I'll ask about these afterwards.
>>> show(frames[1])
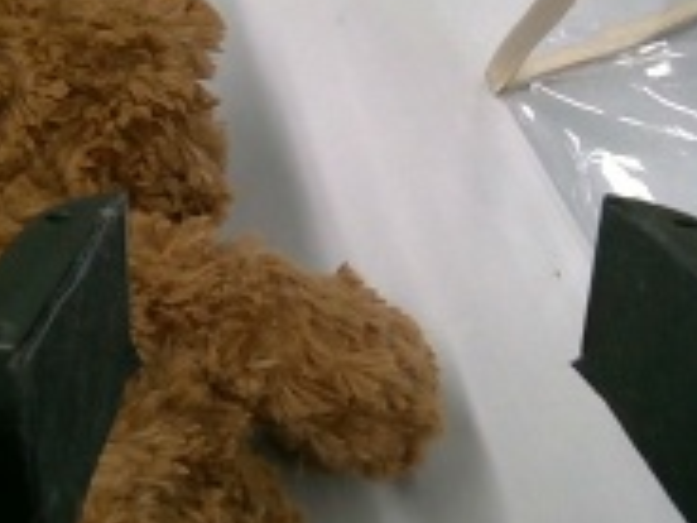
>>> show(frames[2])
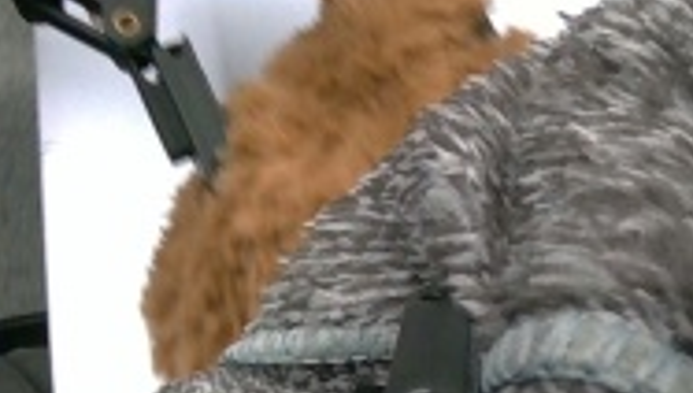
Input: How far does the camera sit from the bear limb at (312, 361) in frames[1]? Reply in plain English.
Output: The range from the camera to the bear limb at (312, 361) in frames[1] is 7.5 inches.
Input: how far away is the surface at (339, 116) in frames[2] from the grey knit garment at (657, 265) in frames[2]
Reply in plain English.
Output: The Euclidean distance from the grey knit garment at (657, 265) in frames[2] to the surface at (339, 116) in frames[2] measures 4.5 inches.
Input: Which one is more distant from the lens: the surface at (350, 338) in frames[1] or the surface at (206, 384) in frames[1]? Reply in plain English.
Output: Depth comparison of the surface at (350, 338) in frames[1] and the surface at (206, 384) in frames[1]: the farther is the surface at (350, 338) in frames[1].
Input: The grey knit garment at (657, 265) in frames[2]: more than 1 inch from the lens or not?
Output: yes
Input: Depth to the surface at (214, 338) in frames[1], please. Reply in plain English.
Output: The surface at (214, 338) in frames[1] is at a depth of 7.0 inches.
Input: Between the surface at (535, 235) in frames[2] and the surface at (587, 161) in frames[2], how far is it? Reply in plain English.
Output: As the crow flies, the surface at (587, 161) in frames[2] to the surface at (535, 235) in frames[2] is 0.4 inches.
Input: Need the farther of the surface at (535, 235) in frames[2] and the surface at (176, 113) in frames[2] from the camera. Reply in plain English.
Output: In terms of distance to the camera, between the surface at (535, 235) in frames[2] and the surface at (176, 113) in frames[2] the larger belongs to the surface at (176, 113) in frames[2].
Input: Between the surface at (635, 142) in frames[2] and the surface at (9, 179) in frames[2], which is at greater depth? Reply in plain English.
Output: In terms of distance to the camera, between the surface at (635, 142) in frames[2] and the surface at (9, 179) in frames[2] the larger belongs to the surface at (9, 179) in frames[2].
